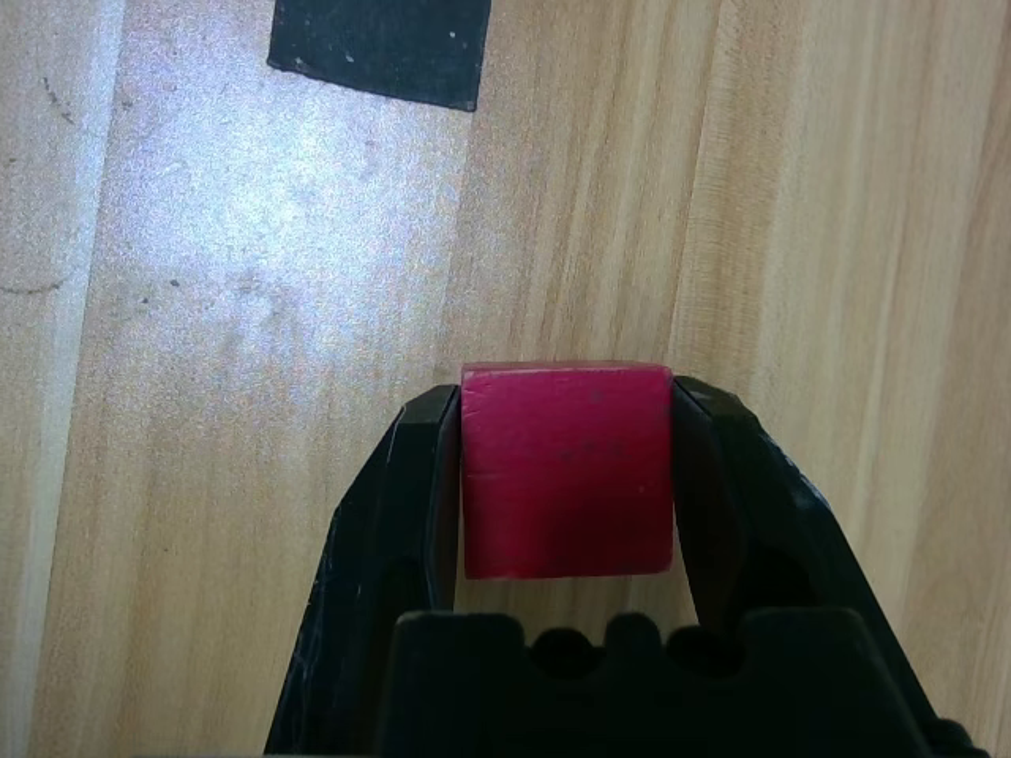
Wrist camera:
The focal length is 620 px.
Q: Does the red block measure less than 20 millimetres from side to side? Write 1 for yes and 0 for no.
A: 0
